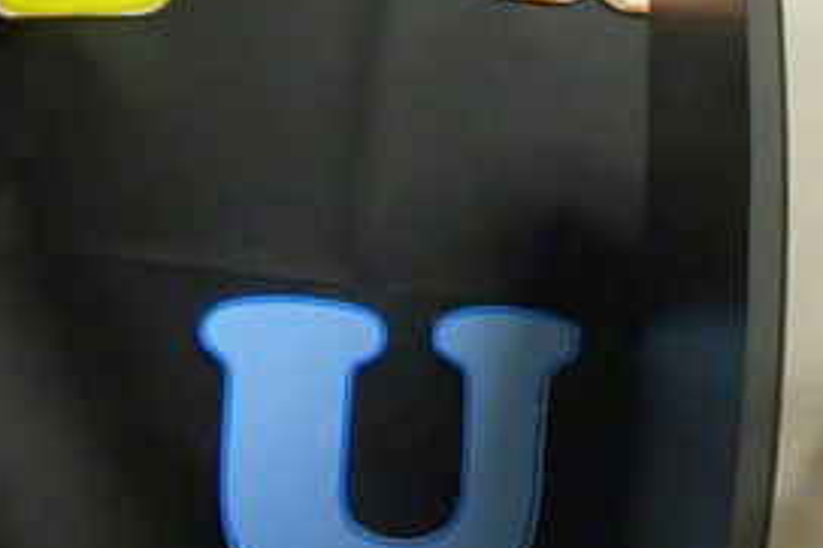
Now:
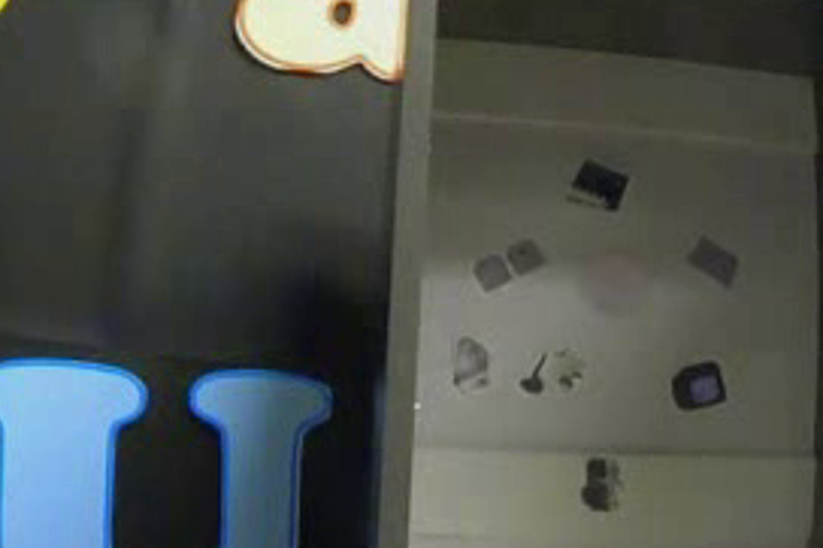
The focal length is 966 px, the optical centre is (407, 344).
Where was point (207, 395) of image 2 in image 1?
[449, 333]
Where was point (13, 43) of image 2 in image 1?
out of view
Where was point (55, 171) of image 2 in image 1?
[286, 103]
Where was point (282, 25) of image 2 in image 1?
out of view
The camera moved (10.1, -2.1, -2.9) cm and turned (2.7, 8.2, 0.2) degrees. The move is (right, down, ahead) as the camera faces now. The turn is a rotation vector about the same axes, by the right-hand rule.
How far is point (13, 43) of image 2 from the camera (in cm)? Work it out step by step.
Same point in image 1: out of view, so can't triangulate
Depth by eye ≈ 84.7 cm
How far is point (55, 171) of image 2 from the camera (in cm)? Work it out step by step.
Same point in image 1: (286, 103)
Lens distortion: too large to triangulate
Depth by eye ≈ 84.7 cm
